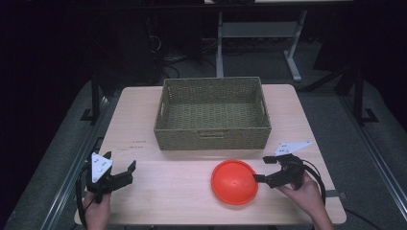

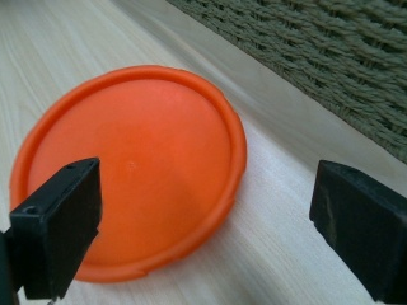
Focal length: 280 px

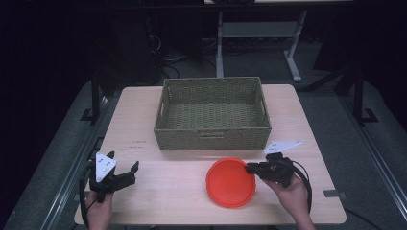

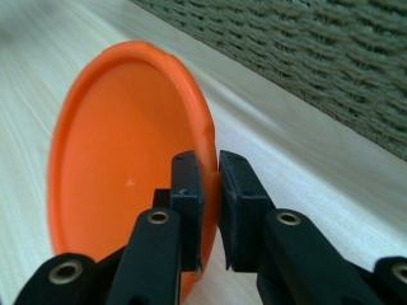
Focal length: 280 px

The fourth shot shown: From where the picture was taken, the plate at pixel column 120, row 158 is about 17.3 centimetres away.
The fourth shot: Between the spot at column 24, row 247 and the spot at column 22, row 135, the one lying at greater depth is the spot at column 22, row 135.
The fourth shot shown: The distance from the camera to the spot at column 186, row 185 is 7.9 centimetres.
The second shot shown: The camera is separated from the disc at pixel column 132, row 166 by 18.2 centimetres.
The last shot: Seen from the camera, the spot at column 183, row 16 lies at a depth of 26.3 centimetres.
